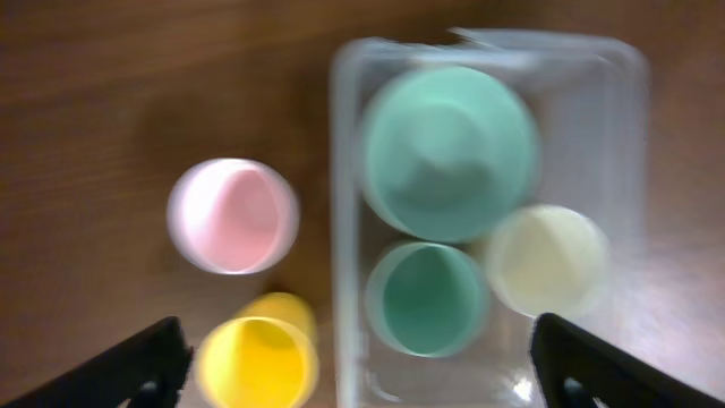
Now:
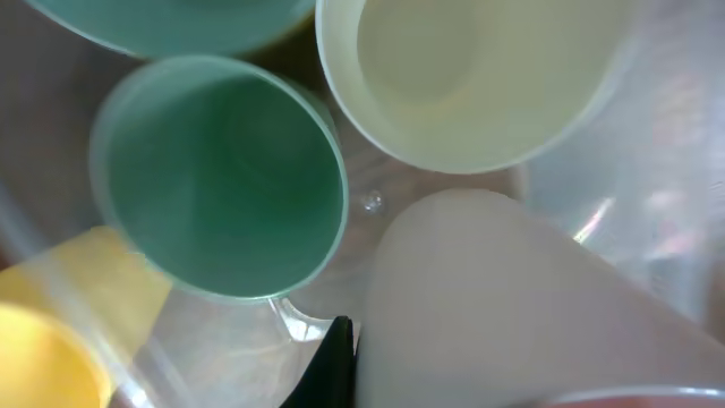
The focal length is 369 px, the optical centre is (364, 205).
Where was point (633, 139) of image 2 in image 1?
[592, 320]
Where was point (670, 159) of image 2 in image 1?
[611, 337]
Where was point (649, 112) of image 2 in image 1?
[601, 308]
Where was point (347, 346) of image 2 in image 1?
on the gripper
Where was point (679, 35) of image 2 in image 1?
[616, 272]
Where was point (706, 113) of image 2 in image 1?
[629, 316]
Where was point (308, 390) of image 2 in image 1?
on the gripper
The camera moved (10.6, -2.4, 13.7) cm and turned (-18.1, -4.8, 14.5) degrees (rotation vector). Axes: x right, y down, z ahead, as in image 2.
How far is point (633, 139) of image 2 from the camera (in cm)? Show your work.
Match in image 1: (592, 320)
Lens distortion: small
Without the rotation = (592, 320) rotated by (18.1, 4.8, -14.5) degrees = (639, 138)
Parallax in x = 639 − 633 = 6 px, too small to triangulate
Depth by eye ≈ 18.9 cm
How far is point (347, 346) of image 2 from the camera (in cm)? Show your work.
Match in image 1: it moves with the camera, so can't triangulate
Depth by eye ≈ 7.5 cm
